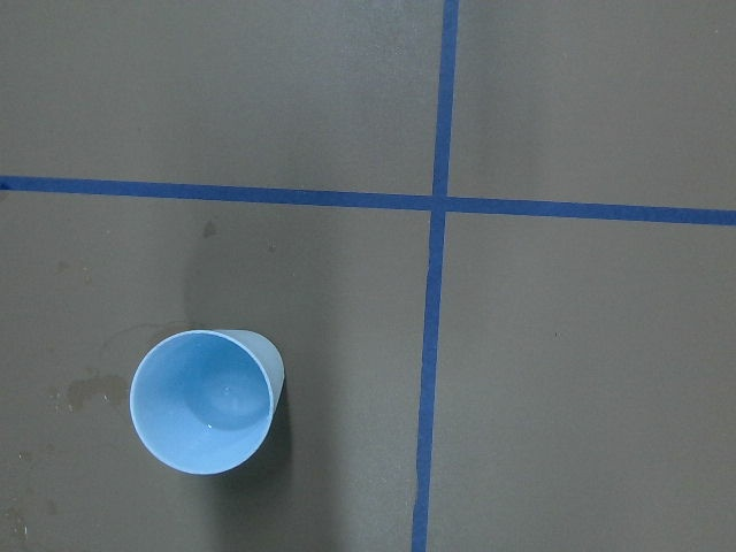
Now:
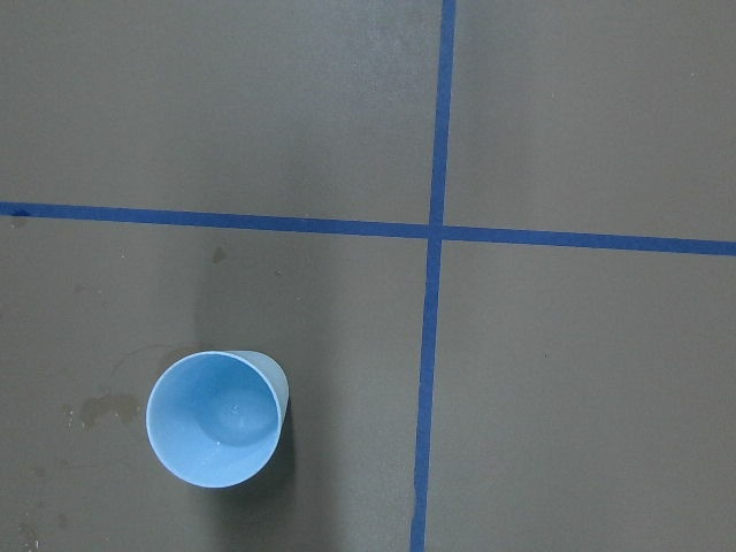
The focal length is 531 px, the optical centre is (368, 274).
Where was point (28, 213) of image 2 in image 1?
[8, 186]
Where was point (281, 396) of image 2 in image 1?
[274, 377]
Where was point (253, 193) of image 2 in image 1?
[245, 163]
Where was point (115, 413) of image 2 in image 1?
[103, 395]
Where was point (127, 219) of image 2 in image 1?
[112, 191]
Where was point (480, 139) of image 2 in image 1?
[486, 104]
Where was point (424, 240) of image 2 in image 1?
[427, 213]
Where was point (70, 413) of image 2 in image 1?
[57, 395]
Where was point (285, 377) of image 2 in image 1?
[280, 358]
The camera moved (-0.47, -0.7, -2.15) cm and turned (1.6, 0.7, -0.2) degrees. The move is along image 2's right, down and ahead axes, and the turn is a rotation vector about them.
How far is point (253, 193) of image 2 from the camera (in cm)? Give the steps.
Match in image 1: (245, 163)
Lens distortion: small
Without the rotation = (245, 163) rotated by (-1.6, -0.7, 0.2) degrees = (239, 178)
Disparity in y = 178 - 193 = -15 px
Pixels from centre = 178 - 274 = -96 px
Depth = (focal length * move down - pixels from centre * move ahead) / disparity = (531 * (-0.7) - (-96) * (-2.15)) / (-15) = (-371.7 - 206.4) / (-15) = -578.1 / (-15) = 38.5 cm
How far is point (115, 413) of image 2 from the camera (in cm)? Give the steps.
Match in image 1: (103, 395)
Lens distortion: small
Without the rotation = (103, 395) rotated by (-1.6, -0.7, 0.2) degrees = (93, 411)
Disparity in x = 93 - 115 = -22 px
Pixels from centre = 93 - 368 = -275 px
Depth = (focal length * move right - pixels from centre * move ahead) / disparity = (531 * (-0.47) - (-275) * (-2.15)) / (-22) = (-249.57 - 591.25) / (-22) = -840.82 / (-22) = 38.2 cm
